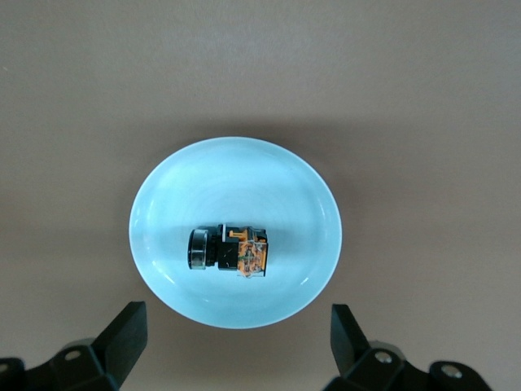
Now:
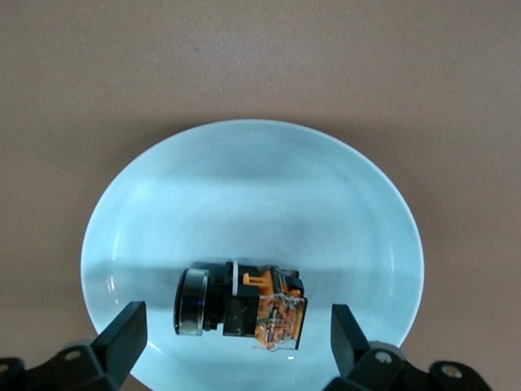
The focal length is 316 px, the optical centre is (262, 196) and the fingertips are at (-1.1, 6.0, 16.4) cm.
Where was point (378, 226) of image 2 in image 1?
[314, 200]
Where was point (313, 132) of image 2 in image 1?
[270, 144]
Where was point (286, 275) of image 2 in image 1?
[257, 231]
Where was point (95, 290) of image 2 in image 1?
[137, 245]
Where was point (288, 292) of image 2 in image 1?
[257, 240]
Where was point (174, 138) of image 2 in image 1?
[185, 149]
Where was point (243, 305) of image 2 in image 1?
[229, 247]
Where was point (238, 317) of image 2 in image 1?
[227, 255]
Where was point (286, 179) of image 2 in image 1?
[255, 171]
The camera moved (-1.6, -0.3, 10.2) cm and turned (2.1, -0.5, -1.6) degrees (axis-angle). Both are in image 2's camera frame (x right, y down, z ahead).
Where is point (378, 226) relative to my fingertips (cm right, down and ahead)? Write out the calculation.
In image 1: (314, 200)
Lens distortion: small
With the camera's turn undone = (314, 200) rotated by (-2.1, 0.5, 1.6) degrees = (317, 213)
Parallax in x = 317 - 378 = -61 px
Pixels from centre = 317 - 262 = 55 px
Depth = (focal length × move right - pixels from centre × move ahead) / parallax = (316 × (-1.6) - 55 × 10.2) / (-61) = (-505.6 - 561) / (-61) = -1066.6 / (-61) = 17.5 cm
Right of the camera = (x - centre x) × depth / focal length = (378 - 262) × 17.5 / 316 = 6.4 cm
Down from the camera = (y - centre y) × depth / focal length = (226 - 196) × 17.5 / 316 = 1.7 cm
Offset = (right, down, depth) - fingertips = (6.4, 1.7, 17.5) - (-1.1, 6.0, 16.4) = (7.5, -4.3, 1.1) cm
Between the fingers? no
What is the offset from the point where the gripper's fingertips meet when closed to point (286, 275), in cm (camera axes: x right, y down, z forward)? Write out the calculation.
In image 1: (257, 231)
Lens distortion: small
With the camera's turn undone = (257, 231) rotated by (-2.1, 0.5, 1.6) degrees = (259, 243)
Parallax in y = 243 - 275 = -32 px
Pixels from centre = 243 - 196 = 47 px
Depth = (focal length × move down - pixels from centre × move ahead) / parallax = (316 × (-0.3) - 47 × 10.2) / (-32) = (-94.8 - 479.4) / (-32) = -574.2 / (-32) = 17.9 cm
Right of the camera = (x - centre x) × depth / focal length = (286 - 262) × 17.9 / 316 = 1.4 cm
Down from the camera = (y - centre y) × depth / focal length = (275 - 196) × 17.9 / 316 = 4.5 cm
Offset = (right, down, depth) - fingertips = (1.4, 4.5, 17.9) - (-1.1, 6.0, 16.4) = (2.5, -1.5, 1.5) cm
Between the fingers? no
